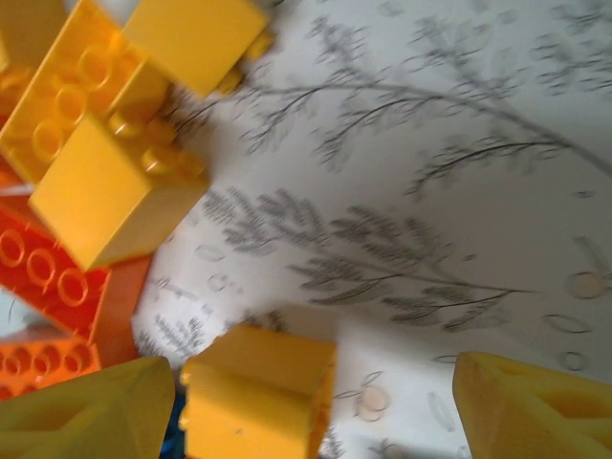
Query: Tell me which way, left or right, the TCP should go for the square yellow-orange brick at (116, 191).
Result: Left.
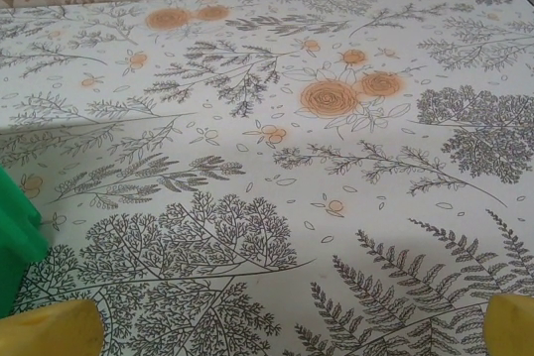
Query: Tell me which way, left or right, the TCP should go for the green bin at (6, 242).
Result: Left.
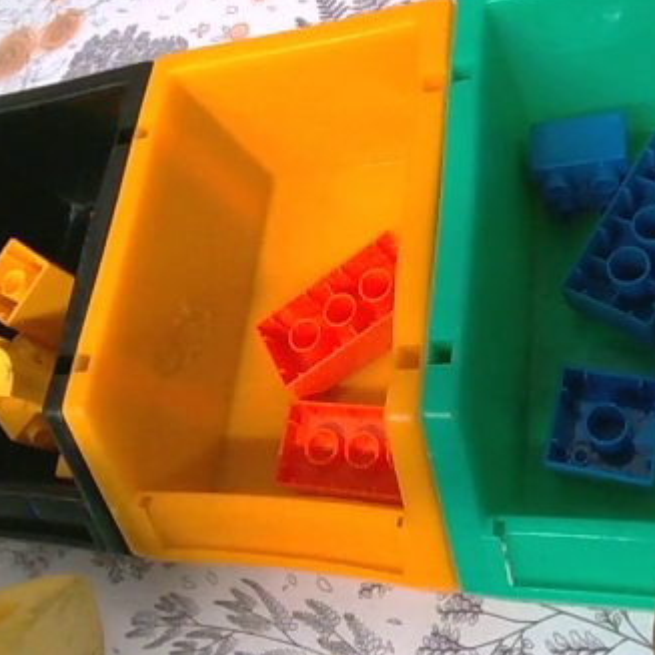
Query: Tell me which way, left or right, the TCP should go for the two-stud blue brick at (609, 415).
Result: Right.
